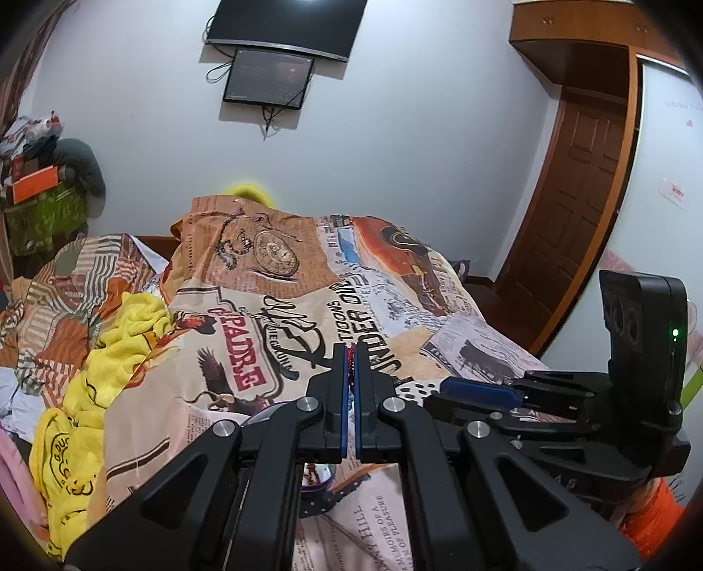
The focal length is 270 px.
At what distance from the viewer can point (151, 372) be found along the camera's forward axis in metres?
0.244

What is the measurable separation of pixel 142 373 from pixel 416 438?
0.334 meters

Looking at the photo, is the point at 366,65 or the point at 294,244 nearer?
the point at 294,244

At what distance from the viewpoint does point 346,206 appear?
1.542 meters

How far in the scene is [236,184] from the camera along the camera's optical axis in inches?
50.00

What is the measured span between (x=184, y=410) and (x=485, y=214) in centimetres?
215.2

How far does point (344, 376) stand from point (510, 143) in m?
2.187

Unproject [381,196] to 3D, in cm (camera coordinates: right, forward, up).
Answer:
(17.3, 156.7, 52.7)

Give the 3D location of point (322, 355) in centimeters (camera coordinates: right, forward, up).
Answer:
(-4.1, 35.3, -9.7)

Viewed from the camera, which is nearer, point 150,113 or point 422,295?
point 422,295

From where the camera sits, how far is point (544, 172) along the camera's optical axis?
1.644 meters

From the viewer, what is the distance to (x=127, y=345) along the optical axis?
300mm

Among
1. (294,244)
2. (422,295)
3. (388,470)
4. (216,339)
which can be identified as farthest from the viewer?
(294,244)

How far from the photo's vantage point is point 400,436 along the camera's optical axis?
69mm

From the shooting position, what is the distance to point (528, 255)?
1846 mm

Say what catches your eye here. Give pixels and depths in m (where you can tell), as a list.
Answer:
- beaded bracelet [350, 364]
- wooden door [571, 197]: 1.422 m
- yellow cloth [110, 351]

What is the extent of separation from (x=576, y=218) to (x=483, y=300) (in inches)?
40.05

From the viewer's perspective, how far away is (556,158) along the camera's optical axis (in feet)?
4.913
